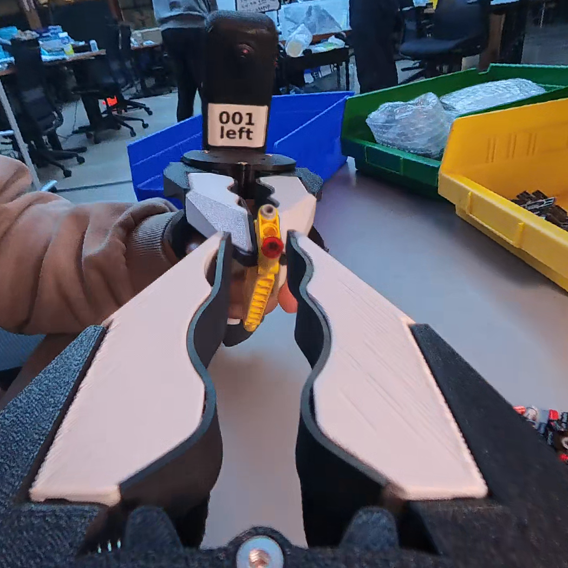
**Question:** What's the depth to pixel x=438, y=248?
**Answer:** 0.439 m

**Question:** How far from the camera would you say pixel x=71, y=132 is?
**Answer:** 4.619 m

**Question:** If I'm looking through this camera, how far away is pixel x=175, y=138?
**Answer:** 0.611 m

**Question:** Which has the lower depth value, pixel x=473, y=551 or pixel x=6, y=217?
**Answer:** pixel x=473, y=551

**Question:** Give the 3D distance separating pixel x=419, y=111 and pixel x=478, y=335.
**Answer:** 0.286 m

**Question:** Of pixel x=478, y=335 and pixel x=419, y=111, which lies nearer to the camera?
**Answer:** pixel x=478, y=335

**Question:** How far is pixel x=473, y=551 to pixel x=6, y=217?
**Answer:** 0.419 m

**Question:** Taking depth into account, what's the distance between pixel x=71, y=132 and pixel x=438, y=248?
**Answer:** 5.113 m

